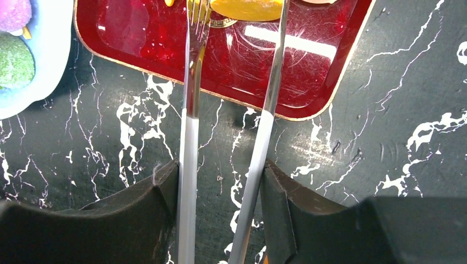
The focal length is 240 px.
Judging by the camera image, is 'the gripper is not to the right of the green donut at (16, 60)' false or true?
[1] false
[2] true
1
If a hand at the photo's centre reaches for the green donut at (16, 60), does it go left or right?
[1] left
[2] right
1
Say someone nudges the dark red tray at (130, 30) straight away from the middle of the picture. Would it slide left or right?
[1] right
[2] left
2
